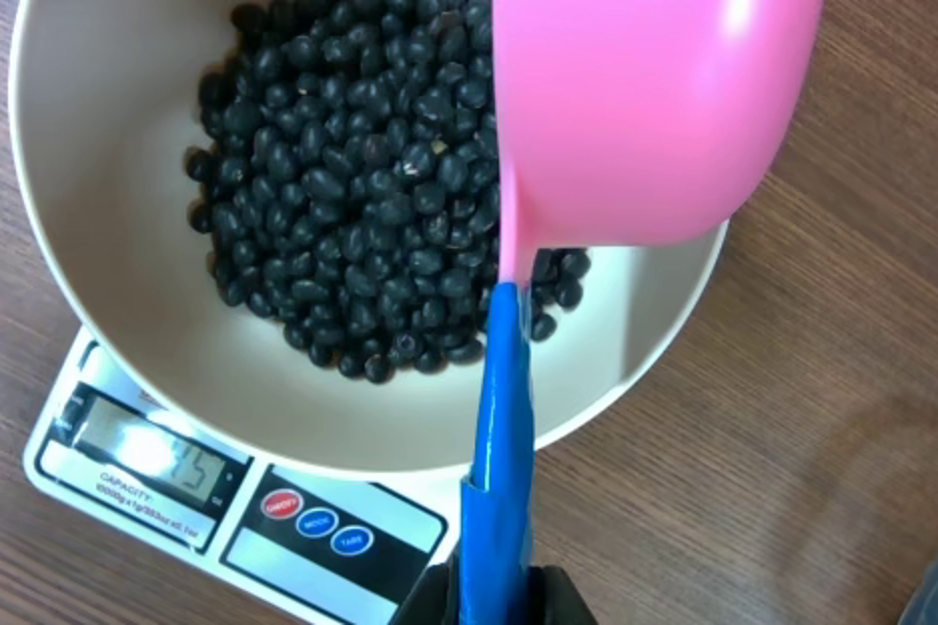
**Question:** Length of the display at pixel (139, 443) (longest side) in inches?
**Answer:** 1.9 in

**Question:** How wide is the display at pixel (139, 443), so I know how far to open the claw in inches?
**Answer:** 0.7 in

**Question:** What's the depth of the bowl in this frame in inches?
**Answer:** 6.4 in

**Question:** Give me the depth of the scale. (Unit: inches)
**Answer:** 9.4 in

